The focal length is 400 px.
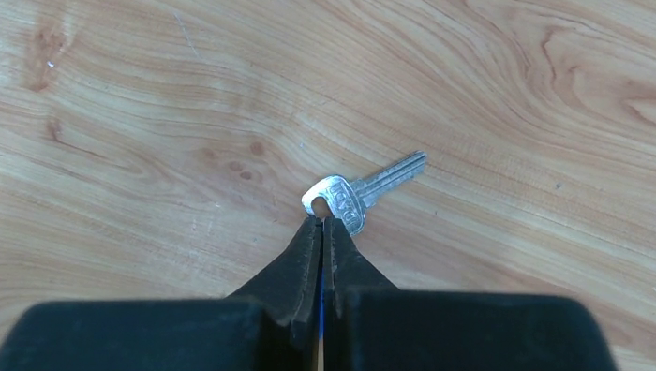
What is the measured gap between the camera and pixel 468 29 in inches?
6.63

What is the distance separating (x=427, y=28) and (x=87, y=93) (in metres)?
0.14

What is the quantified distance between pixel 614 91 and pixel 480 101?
6.0cm

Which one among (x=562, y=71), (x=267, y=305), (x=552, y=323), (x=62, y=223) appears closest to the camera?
(x=552, y=323)

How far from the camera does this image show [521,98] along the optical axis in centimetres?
16.7

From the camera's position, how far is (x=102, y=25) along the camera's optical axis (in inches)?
6.17

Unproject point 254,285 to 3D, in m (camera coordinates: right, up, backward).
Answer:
(-0.016, -0.021, -0.085)

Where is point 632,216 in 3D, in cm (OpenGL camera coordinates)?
(12.5, -1.3, -16.6)

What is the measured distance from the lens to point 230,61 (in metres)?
0.16

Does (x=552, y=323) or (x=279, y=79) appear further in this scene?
(x=279, y=79)

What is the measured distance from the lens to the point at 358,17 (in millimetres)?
165

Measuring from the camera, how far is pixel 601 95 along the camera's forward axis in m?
0.17

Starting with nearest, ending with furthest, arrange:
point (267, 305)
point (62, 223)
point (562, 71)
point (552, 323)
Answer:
point (552, 323)
point (267, 305)
point (62, 223)
point (562, 71)

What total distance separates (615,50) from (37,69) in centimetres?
23.8

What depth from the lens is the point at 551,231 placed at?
16.2 centimetres

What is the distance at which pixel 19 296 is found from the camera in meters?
0.14

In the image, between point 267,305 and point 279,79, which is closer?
point 267,305

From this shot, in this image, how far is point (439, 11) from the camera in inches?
6.63

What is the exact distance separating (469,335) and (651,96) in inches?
7.70

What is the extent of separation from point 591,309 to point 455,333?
16.4 cm

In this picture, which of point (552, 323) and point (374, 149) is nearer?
point (552, 323)

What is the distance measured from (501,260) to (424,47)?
9.2cm

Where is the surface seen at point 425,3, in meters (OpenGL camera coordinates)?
(0.041, 0.077, -0.168)
